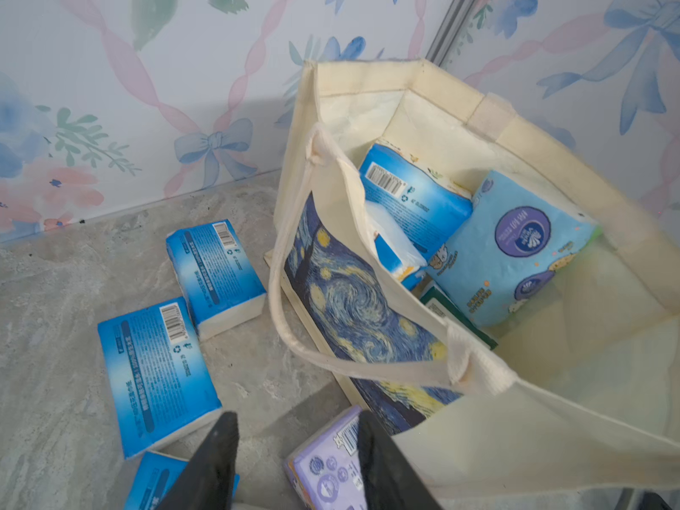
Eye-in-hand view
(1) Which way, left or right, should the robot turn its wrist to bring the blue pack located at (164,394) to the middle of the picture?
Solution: left
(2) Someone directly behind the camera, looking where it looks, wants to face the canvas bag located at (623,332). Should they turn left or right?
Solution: right
